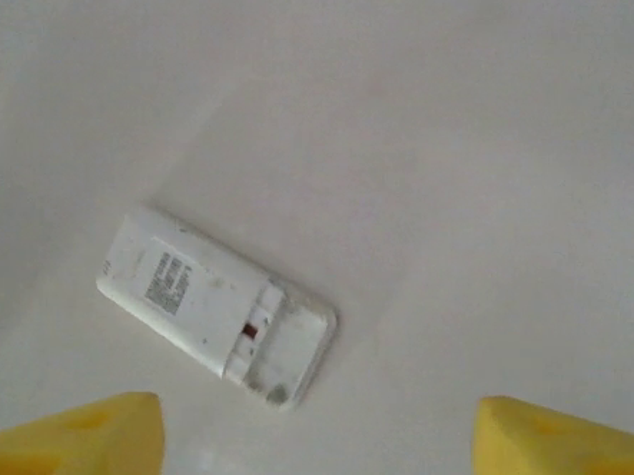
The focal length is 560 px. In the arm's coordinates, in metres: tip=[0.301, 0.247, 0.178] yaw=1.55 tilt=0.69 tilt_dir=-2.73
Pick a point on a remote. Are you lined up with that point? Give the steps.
Remote: pixel (216, 311)
Spot straight below the gripper: (439, 350)
Error right in the picture: about -0.102 m
Error up in the picture: about 0.017 m
Picture right, in the arm's axes = (cos(yaw), sin(yaw)) = (cos(1.55), sin(1.55)) = (0.021, 1.000)
Picture up, in the arm's axes = (-sin(yaw), cos(yaw)) = (-1.000, 0.021)
Move = error right * picture right + error up * picture up = -0.102 * (0.021, 1.000) + 0.017 * (-1.000, 0.021) = (-0.019, -0.102) m
Goal = tip + move = (0.301, 0.247) + (-0.019, -0.102) = (0.282, 0.145) m
Distance to move = sqrt((-0.019)^2 + (-0.102)^2) = 0.104 m
Lined up (within 0.02 m)? 0.104 >= 0.02, so no
